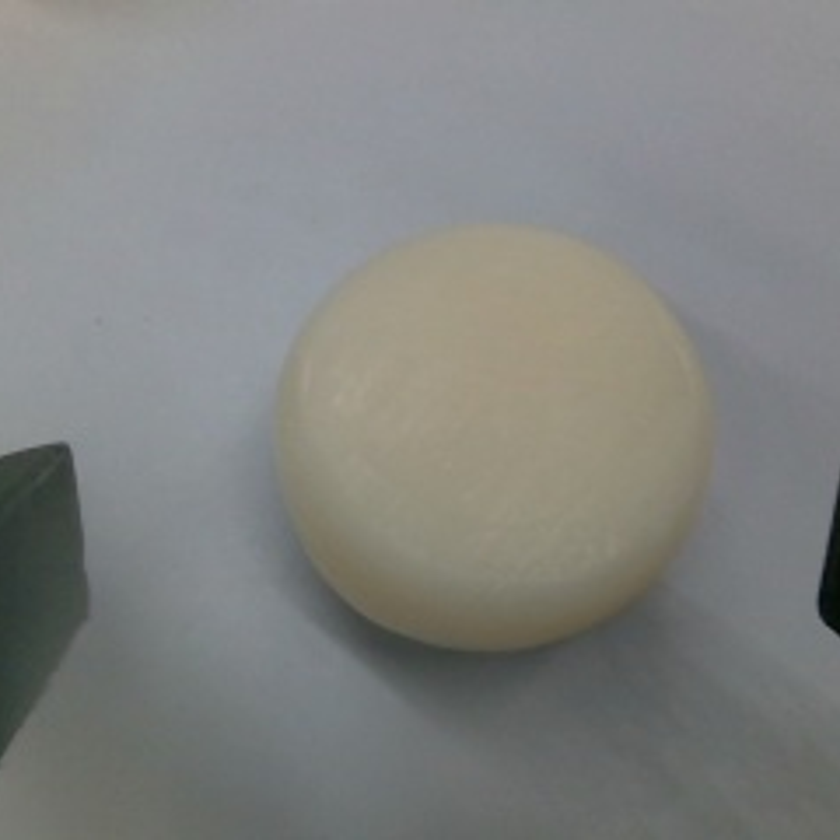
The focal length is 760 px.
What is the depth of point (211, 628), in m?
0.136
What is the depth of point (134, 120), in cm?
18.1
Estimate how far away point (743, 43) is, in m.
0.176
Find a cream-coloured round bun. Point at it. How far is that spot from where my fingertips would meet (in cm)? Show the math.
Where the fingertips would meet: at (440, 463), depth ≈ 11.2 cm
Cream-coloured round bun: at (498, 400), depth ≈ 10.7 cm
Ahead = object depth - fingertip depth = 10.7 - 11.2 = -0.5 cm
Right of the fingertips ≈ 0.8 cm
Down from the fingertips ≈ -0.9 cm
Distance = √(ahead² + right² + down²) = √((-0.5)² + 0.8² + (-0.9)²) = 1.3 cm
